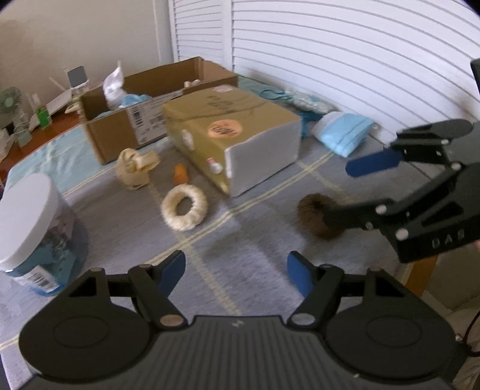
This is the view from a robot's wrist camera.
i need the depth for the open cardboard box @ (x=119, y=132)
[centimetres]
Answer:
~24.0 cm.
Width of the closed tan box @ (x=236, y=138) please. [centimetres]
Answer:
~11.4 cm.
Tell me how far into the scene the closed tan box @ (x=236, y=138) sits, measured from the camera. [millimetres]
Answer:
~178 mm.
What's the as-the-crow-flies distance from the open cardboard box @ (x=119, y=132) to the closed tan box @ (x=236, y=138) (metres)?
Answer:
~0.161 m.
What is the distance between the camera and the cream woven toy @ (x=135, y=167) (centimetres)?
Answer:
~20.1 cm.
